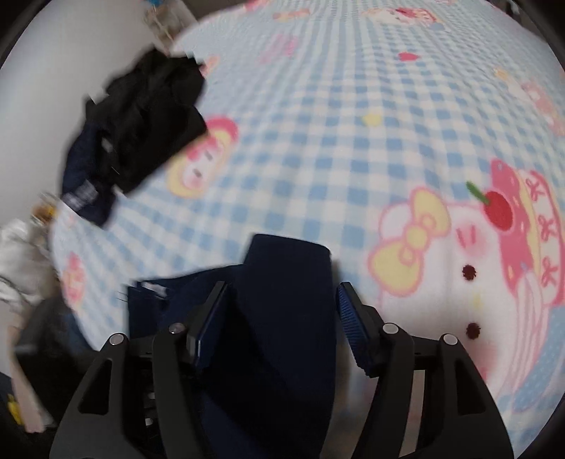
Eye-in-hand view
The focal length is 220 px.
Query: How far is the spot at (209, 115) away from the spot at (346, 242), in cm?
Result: roughly 23.7cm
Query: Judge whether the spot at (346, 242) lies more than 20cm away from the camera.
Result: no
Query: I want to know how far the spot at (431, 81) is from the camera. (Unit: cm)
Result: roughly 15.0cm
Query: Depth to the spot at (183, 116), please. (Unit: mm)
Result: roughly 246mm
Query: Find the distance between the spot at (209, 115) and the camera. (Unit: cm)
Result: roughly 24.4cm
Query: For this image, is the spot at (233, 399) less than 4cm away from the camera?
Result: no
